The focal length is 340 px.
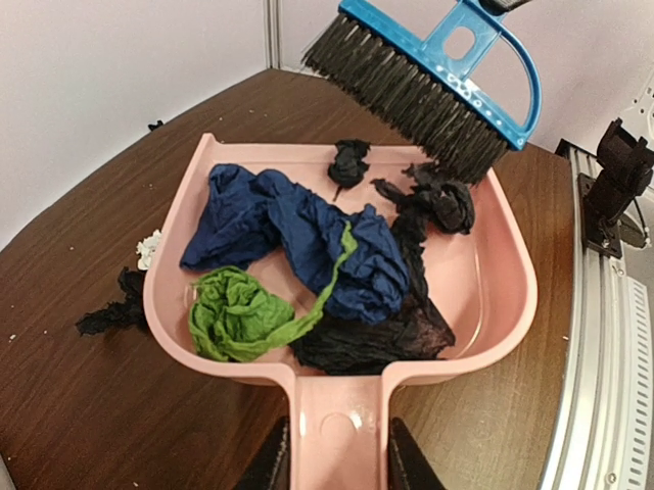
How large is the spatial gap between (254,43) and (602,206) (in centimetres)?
78.7

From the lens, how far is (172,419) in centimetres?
24.1

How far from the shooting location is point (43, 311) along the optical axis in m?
0.293

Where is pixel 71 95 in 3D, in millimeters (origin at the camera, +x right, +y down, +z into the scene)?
(-414, -251, 389)

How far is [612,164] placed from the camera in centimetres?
35.1

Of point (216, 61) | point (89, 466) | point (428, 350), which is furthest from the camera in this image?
point (216, 61)

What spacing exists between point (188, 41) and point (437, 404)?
71.6 cm

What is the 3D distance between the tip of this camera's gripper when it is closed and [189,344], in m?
0.059

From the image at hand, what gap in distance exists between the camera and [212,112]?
1.905 ft

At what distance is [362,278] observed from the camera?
11.3cm

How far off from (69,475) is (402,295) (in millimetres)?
315

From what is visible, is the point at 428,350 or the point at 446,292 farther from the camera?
the point at 446,292

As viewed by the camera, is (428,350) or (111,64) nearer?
(428,350)

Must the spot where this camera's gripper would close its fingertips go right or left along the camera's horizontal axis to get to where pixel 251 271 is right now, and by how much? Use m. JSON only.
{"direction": "left", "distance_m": 0.035}

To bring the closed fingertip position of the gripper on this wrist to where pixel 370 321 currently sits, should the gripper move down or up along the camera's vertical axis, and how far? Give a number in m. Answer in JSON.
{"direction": "up", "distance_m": 0.032}

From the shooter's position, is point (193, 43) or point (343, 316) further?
point (193, 43)

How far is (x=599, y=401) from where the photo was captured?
250mm

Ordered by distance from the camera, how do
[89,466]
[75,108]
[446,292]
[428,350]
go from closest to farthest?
[428,350] < [446,292] < [89,466] < [75,108]

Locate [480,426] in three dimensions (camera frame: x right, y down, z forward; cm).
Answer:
(12.2, 14.3, 24.7)

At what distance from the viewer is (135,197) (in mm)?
419

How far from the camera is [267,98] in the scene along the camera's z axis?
621mm

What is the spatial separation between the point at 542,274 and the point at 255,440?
1.146ft

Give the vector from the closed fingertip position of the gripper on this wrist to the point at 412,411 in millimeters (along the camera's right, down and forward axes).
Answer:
(62, 75, 164)

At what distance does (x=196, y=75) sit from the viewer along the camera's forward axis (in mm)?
602

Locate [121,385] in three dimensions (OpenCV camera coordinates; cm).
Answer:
(-19.3, 11.7, 25.4)

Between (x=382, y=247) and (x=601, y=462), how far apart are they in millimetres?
311

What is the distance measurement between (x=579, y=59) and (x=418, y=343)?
66.0 centimetres
